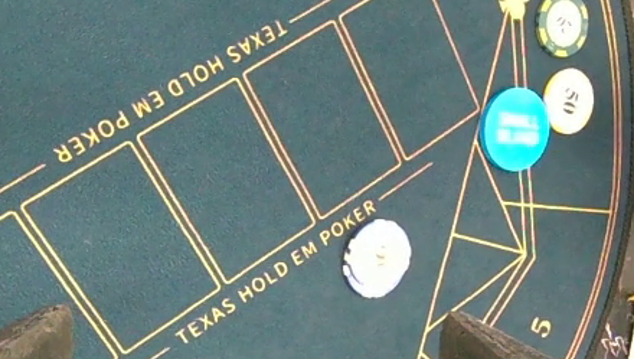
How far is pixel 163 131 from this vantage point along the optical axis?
0.996 feet

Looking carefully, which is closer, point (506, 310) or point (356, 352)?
point (356, 352)

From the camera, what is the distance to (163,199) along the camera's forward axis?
0.999 feet

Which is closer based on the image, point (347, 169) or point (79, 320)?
point (79, 320)

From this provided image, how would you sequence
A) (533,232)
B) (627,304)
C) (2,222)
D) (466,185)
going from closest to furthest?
(2,222)
(466,185)
(533,232)
(627,304)

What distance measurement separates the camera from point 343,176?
349 millimetres

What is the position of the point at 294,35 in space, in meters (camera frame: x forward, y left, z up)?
(0.333, 0.013, 0.074)

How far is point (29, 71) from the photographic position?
275 mm

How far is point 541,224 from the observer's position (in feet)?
1.360

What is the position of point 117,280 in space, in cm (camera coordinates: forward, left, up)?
(29.5, 9.8, -4.9)

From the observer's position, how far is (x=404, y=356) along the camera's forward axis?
0.374 m

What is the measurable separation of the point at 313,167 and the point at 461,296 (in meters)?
0.130

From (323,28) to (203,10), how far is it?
6.6 cm

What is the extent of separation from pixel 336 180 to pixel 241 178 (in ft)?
0.182

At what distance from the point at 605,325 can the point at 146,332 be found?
325 mm

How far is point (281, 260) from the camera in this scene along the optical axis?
335mm

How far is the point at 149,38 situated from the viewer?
29.9 cm

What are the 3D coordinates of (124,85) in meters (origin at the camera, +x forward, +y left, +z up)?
(0.294, 0.091, 0.044)

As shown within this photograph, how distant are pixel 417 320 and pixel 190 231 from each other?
0.498 ft

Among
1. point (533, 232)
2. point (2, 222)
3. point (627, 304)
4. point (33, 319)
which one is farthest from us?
point (627, 304)

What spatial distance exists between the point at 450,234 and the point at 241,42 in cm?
16.8

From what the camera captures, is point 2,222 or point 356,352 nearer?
point 2,222

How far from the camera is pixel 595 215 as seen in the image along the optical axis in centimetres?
43.6
